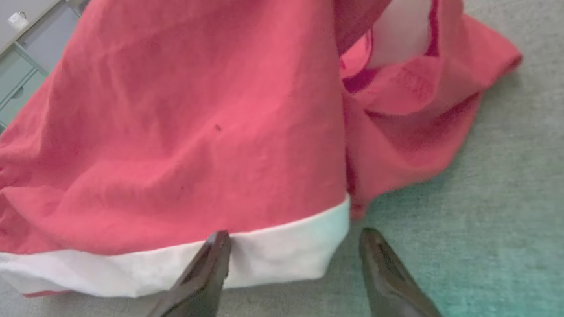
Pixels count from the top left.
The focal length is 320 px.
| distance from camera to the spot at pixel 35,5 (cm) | 230.8 |
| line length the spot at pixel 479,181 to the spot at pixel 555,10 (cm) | 8.4 |
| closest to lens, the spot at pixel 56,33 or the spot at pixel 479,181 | spot at pixel 479,181 |
